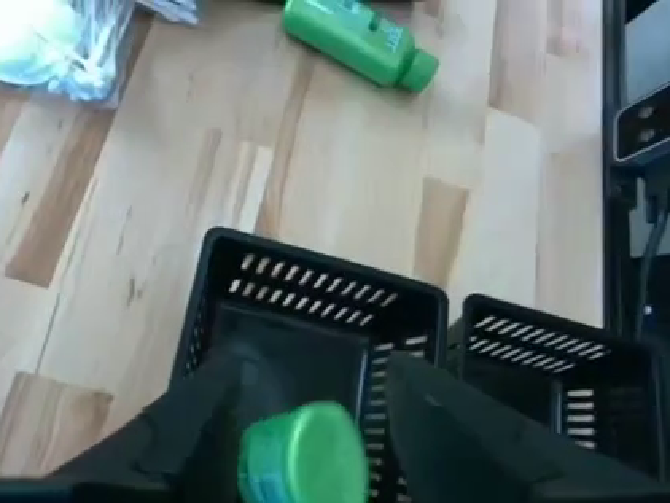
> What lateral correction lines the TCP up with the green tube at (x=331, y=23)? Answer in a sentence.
The side offset from the fingertips to the green tube at (x=331, y=23) works out to 0.030 m to the right.
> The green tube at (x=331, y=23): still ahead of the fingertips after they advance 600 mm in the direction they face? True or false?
False.
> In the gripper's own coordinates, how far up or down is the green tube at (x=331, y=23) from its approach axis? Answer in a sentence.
The up/down offset of the green tube at (x=331, y=23) from the tool axis, in the gripper frame, is 0.102 m up.
